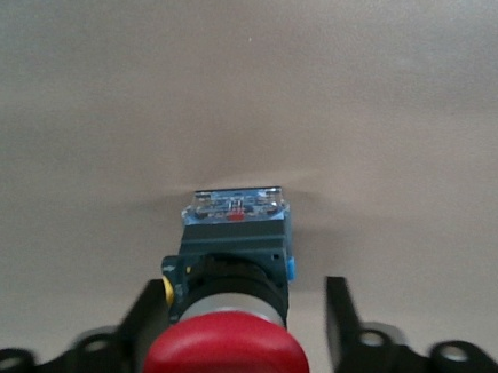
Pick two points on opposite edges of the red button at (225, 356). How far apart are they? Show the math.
Real span ≈ 3.6 cm
Endpoints: (147, 356), (305, 356)
Span in pixels = 305 − 147 = 158 px
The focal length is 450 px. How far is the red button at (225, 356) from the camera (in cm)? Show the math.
Distance = focal length × real span ÷ span in pixels = 450 × 3.6 ÷ 158 = 10.3 cm
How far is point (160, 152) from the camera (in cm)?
16.0
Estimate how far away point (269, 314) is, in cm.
10.9
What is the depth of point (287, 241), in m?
0.14
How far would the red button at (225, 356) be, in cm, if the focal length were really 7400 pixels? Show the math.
Distance = focal length × real span ÷ span in pixels = 7400 × 3.6 ÷ 158 = 168.6 cm
